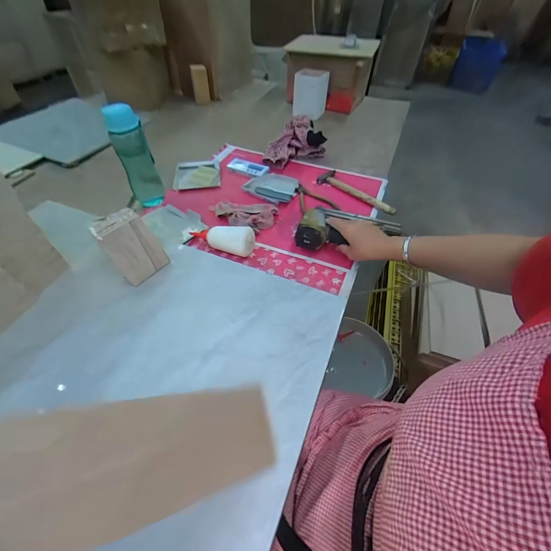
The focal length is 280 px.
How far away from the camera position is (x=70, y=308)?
1.746 feet

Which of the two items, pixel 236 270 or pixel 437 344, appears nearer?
pixel 236 270

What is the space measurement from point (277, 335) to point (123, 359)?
25.9 centimetres

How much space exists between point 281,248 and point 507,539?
0.557m

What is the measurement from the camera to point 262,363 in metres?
0.463

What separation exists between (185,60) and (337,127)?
73.9 cm

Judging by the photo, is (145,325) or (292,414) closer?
(292,414)

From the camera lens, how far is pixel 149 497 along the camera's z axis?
21.1cm

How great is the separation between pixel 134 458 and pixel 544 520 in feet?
0.845

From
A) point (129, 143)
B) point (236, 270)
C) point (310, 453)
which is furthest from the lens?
point (129, 143)

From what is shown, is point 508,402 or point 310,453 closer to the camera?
point 508,402

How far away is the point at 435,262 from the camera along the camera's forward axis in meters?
0.479

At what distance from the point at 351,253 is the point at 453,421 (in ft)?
1.281

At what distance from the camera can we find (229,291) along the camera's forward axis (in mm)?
552

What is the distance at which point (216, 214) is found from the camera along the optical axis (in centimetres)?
73.7

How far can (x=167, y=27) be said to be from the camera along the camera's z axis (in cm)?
112.4

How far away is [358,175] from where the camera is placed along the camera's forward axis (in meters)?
0.897

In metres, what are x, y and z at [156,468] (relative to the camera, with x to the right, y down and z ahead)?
(-0.094, 0.153, 0.224)

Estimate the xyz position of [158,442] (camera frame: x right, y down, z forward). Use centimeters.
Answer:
(-9.7, 13.8, 23.4)

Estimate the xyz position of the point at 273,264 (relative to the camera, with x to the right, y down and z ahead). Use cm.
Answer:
(-0.5, -2.6, 62.9)

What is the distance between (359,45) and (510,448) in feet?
4.750

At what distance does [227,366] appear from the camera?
0.457 meters

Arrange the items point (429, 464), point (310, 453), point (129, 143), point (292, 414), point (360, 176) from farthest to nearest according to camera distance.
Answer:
point (360, 176), point (129, 143), point (310, 453), point (292, 414), point (429, 464)
